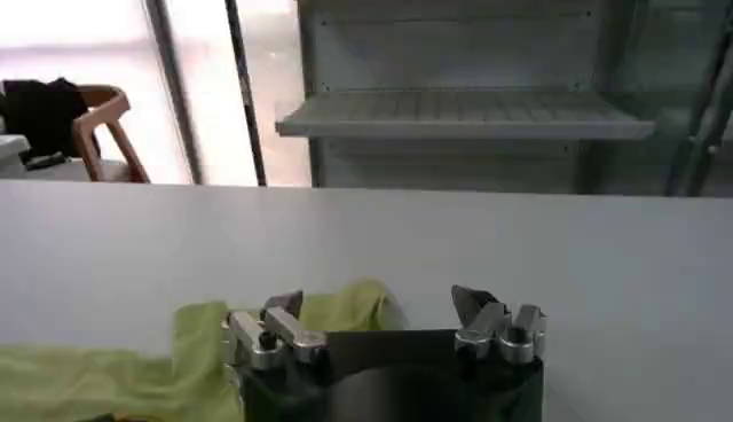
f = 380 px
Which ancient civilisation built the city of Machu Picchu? The Inca
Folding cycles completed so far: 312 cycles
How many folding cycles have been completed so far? 312 cycles
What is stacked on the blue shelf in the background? The shelf is grey, and it looks empty
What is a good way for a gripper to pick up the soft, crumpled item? Pinch a raised fold and lift gently
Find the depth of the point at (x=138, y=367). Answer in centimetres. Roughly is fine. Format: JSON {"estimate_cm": 22}
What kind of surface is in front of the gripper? It is a plain, pale, flat tabletop.
